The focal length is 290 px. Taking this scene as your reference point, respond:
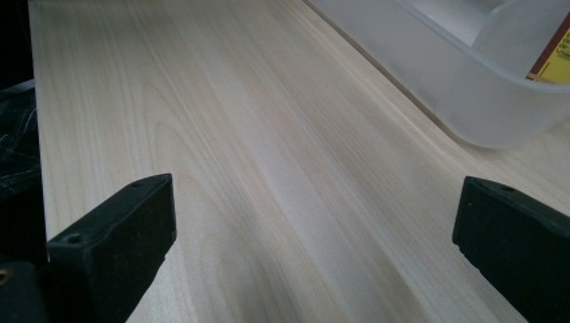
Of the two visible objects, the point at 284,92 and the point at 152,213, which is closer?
the point at 152,213

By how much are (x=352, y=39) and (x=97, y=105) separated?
0.177 m

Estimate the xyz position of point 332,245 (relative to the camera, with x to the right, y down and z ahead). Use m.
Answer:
(0.022, 0.038, 0.132)

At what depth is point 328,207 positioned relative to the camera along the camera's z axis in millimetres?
142

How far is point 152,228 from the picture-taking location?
0.078 meters

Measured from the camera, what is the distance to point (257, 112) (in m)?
0.179

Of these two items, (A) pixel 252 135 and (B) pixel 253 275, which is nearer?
(B) pixel 253 275

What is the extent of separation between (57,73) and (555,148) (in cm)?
32.2

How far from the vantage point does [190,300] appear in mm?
125

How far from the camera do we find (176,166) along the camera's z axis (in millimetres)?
163

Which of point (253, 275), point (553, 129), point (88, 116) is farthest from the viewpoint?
point (88, 116)

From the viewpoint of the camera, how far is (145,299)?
126mm

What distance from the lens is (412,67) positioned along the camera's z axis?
6.18 inches

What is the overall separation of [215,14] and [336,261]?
21.5 centimetres

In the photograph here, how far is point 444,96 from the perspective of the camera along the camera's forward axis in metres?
0.145

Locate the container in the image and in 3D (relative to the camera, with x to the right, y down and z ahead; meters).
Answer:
(484, 101), at (0.087, -0.026, 0.126)

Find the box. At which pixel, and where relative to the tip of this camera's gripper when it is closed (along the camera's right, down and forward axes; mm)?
[554,54], offset (109, -55, 14)

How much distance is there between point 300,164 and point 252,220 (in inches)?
1.53

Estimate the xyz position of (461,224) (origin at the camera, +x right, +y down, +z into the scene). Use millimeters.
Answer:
(54, 18, 87)
